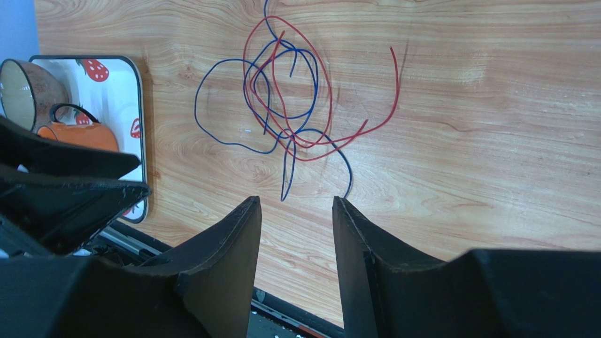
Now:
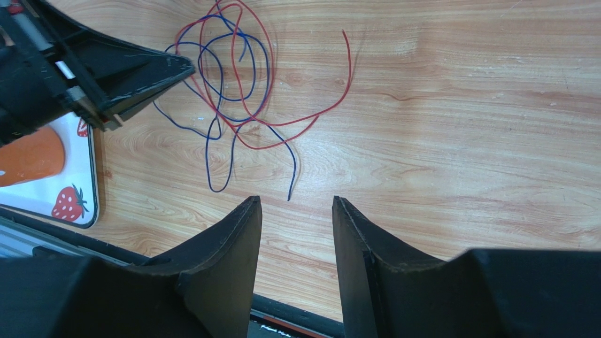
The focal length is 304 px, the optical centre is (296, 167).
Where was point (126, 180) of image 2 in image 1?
[174, 183]
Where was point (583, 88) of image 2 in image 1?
out of view
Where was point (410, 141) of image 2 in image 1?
[467, 174]
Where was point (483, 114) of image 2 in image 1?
[556, 154]
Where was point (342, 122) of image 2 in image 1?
[394, 148]
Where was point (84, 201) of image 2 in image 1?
hidden
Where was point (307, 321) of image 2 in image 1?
out of view
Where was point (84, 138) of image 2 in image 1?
[137, 139]
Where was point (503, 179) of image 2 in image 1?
[573, 226]
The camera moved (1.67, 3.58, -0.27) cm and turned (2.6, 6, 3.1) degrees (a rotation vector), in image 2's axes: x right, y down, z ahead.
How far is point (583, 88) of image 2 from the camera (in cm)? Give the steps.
Match in image 1: out of view, so can't triangulate
Estimated depth ≈ 22.7 cm
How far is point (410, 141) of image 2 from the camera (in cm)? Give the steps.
Match in image 1: (467, 174)
Lens distortion: small
Corrected for the turn = (467, 174) rotated by (-2.6, -6, -3.1) degrees = (428, 179)
Shift in y = 179 − 141 = 38 px
Pixels from centre = 179 − 167 = 12 px
Depth = (focal length × move down − pixels from centre × move ahead) ÷ shift = (304 × 3.58 − 12 × (-0.27)) ÷ 38 = (1088.32 − (-3.24)) ÷ 38 = 1091.56 ÷ 38 = 28.7 cm
